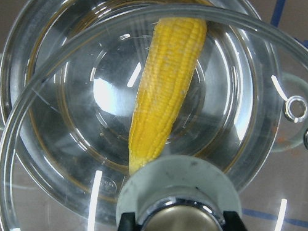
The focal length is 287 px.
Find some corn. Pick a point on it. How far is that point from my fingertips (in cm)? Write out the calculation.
Where the fingertips would meet: pixel (178, 227), depth ≈ 16.0 cm
Corn: pixel (165, 93), depth ≈ 27.6 cm
Ahead = object depth - fingertip depth = 27.6 - 16.0 = 11.6 cm
Right of the fingertips ≈ -0.4 cm
Down from the fingertips ≈ -8.7 cm
Total distance = √(ahead² + right² + down²) = √(11.6² + (-0.4)² + (-8.7)²) = 14.5 cm
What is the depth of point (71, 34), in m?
0.263
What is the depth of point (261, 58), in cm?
23.8
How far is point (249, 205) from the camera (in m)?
0.407
